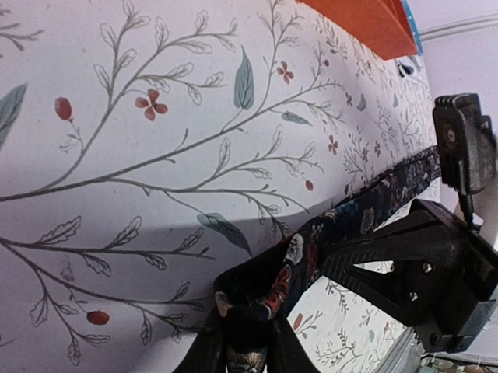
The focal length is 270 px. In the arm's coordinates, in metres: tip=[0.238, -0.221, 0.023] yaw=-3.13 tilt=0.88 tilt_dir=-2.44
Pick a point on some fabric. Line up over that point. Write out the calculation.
Fabric: at (381, 198)
Where the gripper would land: (216, 302)
Error right in the picture ~ 0.161 m
Error up in the picture ~ 0.045 m
Picture right, in the arm's axes = (cos(yaw), sin(yaw)) = (cos(-3.13), sin(-3.13)) = (-1.000, -0.012)
Picture up, in the arm's axes = (-sin(yaw), cos(yaw)) = (0.012, -1.000)
Move = error right * picture right + error up * picture up = 0.161 * (-1.000, -0.012) + 0.045 * (0.012, -1.000) = (-0.160, -0.047) m
New position = tip + move = (0.238, -0.221) + (-0.160, -0.047) = (0.078, -0.268) m
Distance to move = sqrt((-0.160)**2 + (-0.047)**2) = 0.167 m
Lined up already (within 0.02 m)? 0.167 >= 0.02, so no
